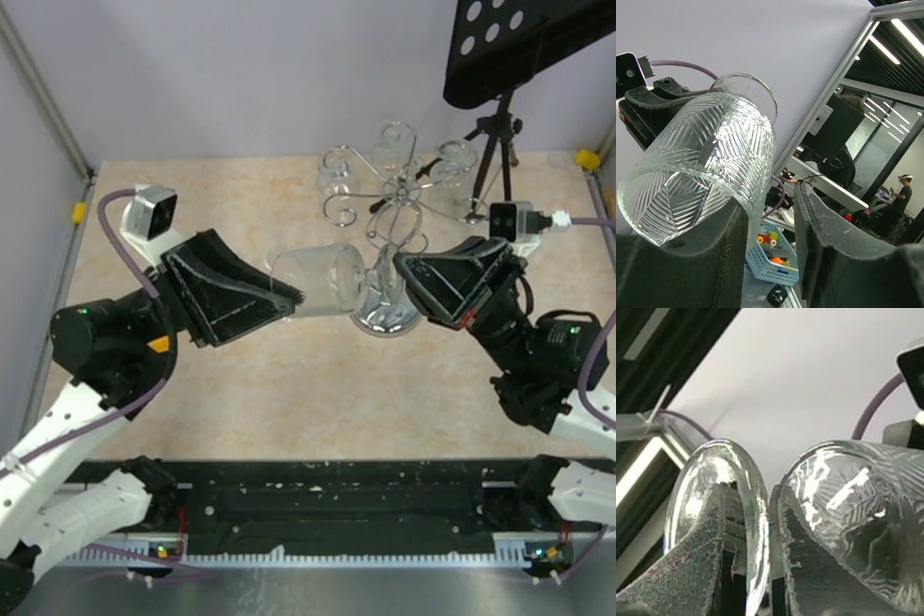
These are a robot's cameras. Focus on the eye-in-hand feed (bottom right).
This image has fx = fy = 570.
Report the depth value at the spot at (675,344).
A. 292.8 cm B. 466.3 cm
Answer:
A
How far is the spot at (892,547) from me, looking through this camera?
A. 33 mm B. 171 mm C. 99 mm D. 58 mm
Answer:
B
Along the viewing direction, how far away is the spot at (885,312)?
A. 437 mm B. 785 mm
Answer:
B
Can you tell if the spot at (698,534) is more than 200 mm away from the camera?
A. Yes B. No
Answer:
B
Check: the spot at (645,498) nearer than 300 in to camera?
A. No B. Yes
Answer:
B
